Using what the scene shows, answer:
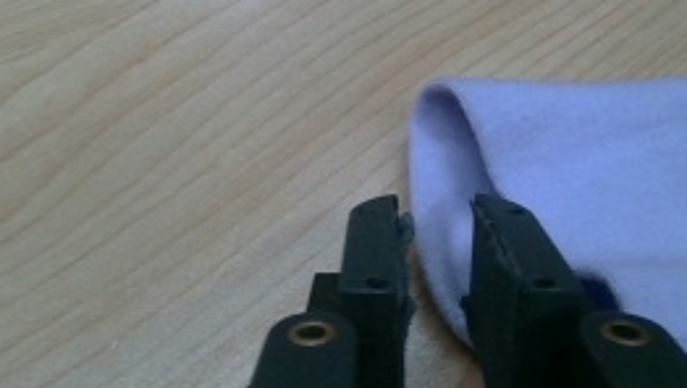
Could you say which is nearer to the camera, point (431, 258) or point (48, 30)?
point (431, 258)

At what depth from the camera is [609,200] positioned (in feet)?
0.315

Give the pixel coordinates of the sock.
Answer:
(672, 200)

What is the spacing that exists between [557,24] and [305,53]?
7.0cm

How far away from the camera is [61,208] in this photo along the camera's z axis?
11.8 cm

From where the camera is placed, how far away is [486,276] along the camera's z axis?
0.268 ft

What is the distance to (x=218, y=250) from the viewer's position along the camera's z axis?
115mm

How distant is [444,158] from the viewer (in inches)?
4.12

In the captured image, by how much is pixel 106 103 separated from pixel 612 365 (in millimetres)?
117

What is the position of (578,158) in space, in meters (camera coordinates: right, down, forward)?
(0.042, -0.006, 0.099)

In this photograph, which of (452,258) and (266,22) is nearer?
(452,258)

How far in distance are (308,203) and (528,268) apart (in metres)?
0.058

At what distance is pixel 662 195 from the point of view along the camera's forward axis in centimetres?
9.6

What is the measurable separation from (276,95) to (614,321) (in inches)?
3.64

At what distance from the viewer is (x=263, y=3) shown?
152 mm

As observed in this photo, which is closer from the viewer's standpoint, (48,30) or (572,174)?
(572,174)

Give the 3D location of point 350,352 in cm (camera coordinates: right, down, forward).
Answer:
(0.1, 1.8, 6.5)

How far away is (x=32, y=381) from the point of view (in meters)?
0.100
